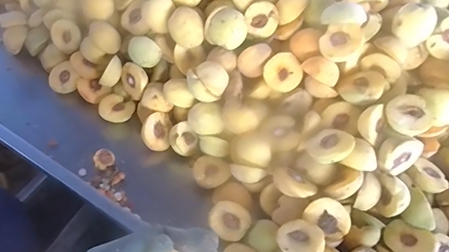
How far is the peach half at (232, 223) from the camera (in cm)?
54.9
